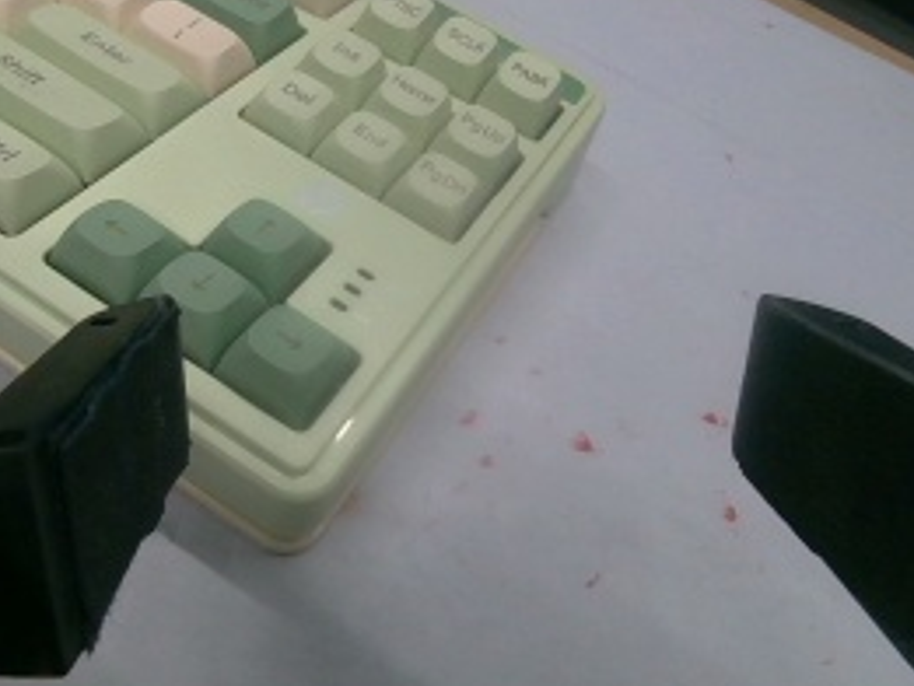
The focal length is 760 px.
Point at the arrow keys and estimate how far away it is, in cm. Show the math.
Pixel: (225, 292)
Opposite edges: (166, 267), (233, 334)
Size in pixels = √((233 − 166)² + (334 − 267)²) = 95 px
Actual size ≈ 1.7 cm
Distance from the camera = focal length × actual size ÷ size in pixels = 760 × 1.7 ÷ 95 = 13.6 cm
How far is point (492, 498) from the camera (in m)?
0.16
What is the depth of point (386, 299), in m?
0.15
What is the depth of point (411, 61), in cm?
19.7
